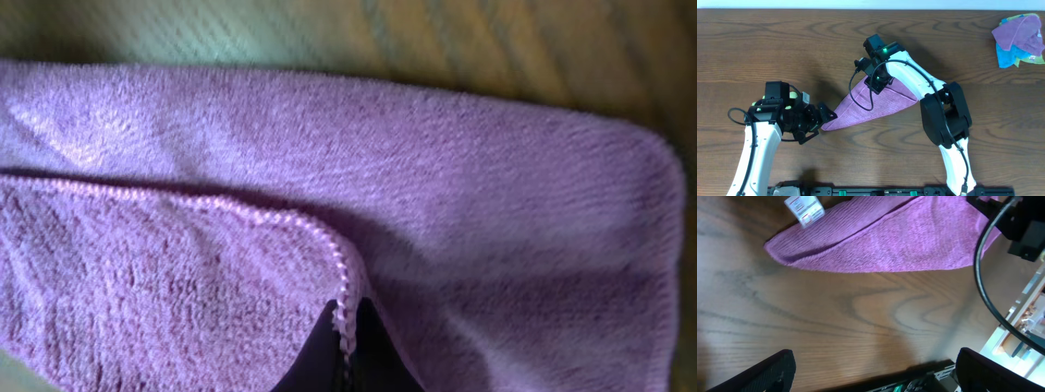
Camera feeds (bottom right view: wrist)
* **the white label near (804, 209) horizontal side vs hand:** left
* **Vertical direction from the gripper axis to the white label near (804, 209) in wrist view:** up
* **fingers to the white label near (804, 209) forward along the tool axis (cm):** 7
